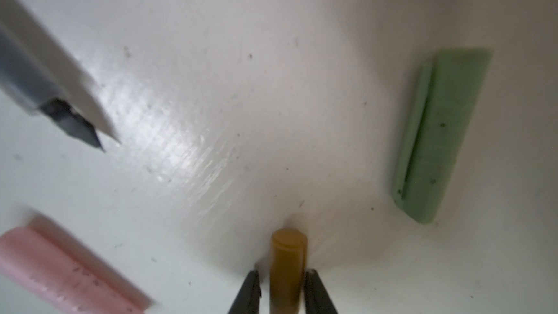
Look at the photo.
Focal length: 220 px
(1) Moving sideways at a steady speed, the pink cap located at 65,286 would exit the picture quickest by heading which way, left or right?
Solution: Left.
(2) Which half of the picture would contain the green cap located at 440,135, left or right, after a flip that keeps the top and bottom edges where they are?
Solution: Left.
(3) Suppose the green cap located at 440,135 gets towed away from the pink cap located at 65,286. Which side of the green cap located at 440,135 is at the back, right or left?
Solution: Left.
